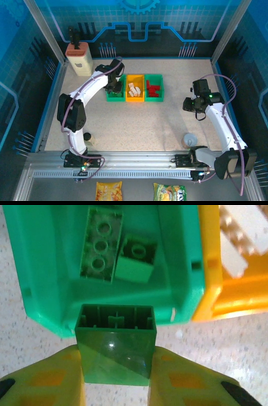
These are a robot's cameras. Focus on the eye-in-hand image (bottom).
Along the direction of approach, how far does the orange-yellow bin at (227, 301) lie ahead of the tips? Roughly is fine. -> 0.07 metres.
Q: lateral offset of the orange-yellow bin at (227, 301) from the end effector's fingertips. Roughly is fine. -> 0.09 metres right.
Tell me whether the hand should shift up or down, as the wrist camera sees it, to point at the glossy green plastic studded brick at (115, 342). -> Up.
